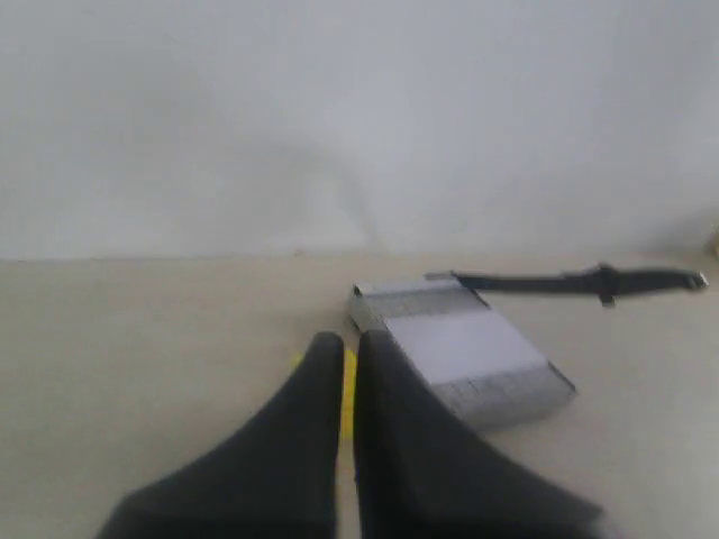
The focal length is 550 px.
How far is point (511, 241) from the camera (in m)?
0.978
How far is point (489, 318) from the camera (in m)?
0.683
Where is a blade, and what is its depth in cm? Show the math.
Location: (562, 281)
Opposite edges: (462, 285), (707, 285)
Size in the image = 707 − 462 = 245 px
Real size ≈ 27.7 cm
Distance from the camera = focal length × real size ÷ size in the image = 550 × 27.7 ÷ 245 = 62.2 cm
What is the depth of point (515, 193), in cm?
90.9
